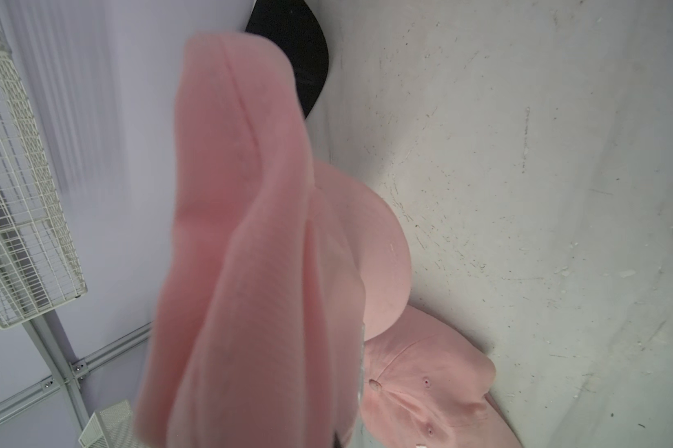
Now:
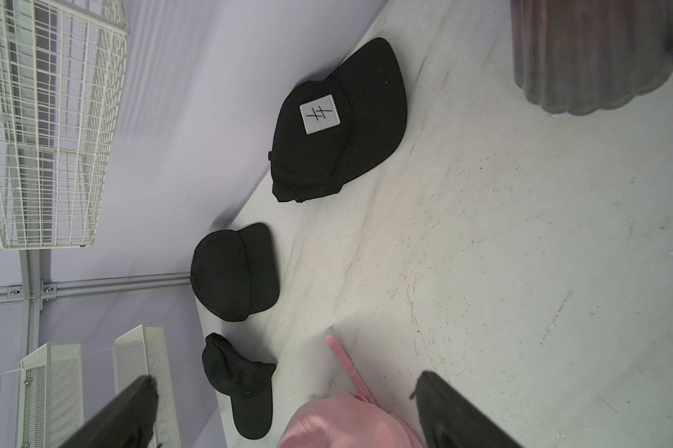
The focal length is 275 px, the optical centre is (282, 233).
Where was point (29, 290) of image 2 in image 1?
[61, 375]
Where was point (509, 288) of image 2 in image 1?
[476, 138]
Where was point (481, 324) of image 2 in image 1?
[466, 186]
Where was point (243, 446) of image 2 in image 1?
hidden
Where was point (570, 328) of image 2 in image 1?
[542, 142]
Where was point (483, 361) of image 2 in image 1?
[482, 218]
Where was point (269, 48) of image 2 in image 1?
[174, 37]
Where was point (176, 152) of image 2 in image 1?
[135, 181]
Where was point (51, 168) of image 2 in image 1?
[22, 246]
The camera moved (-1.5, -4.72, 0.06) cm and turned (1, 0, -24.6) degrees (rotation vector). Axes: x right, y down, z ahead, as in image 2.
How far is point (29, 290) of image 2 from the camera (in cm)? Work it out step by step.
Match in image 1: (61, 375)
Lens distortion: small, but non-square pixels can throw off triangulation
Estimated depth ~ 65.5 cm
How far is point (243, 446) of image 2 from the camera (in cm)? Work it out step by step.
Match in image 1: hidden, so can't triangulate
Estimated depth ~ 65.9 cm
